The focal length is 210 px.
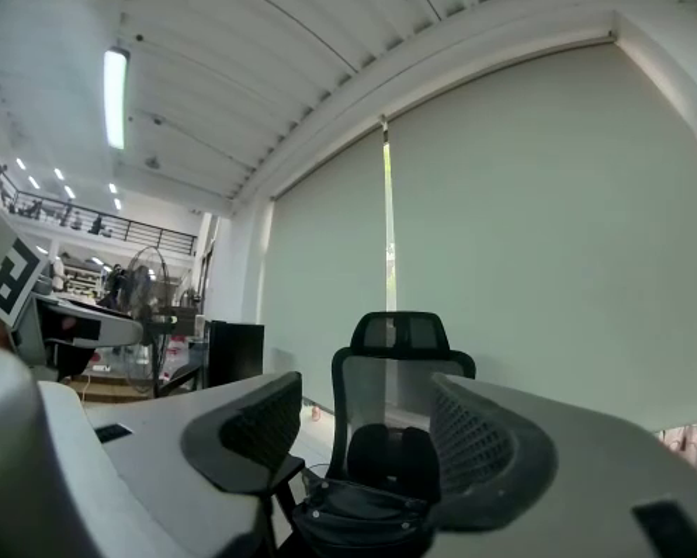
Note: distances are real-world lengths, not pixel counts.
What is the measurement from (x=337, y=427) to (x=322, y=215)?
5.329 feet

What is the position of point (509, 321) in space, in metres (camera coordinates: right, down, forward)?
(0.699, 0.192, 0.780)

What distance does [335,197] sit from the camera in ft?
5.83

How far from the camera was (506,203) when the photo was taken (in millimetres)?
833

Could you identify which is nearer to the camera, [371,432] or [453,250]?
[371,432]

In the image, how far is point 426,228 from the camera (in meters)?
1.13

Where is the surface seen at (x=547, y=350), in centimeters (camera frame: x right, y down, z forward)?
(81.0, 30.7, 64.7)

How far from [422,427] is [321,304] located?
1.17m

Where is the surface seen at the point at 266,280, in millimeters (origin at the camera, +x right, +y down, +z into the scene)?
(-997, 22, 2500)

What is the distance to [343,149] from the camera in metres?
1.83

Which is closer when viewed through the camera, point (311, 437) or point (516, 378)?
point (516, 378)

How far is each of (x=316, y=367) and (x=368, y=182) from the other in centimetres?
149.6

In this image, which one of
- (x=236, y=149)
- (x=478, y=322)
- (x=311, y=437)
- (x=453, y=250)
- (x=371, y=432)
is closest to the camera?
(x=371, y=432)

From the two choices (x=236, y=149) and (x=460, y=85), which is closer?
(x=460, y=85)

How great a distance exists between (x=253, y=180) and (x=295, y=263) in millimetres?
1629

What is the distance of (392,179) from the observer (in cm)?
135.6

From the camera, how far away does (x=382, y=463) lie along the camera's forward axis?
2.119ft

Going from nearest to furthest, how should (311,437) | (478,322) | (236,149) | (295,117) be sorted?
(478,322)
(311,437)
(295,117)
(236,149)

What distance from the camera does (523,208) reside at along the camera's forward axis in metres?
0.78

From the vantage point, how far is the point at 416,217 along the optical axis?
118.5 cm

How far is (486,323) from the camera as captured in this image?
0.85 meters

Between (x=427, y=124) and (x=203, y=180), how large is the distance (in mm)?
3254

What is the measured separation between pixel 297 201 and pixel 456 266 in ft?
6.19
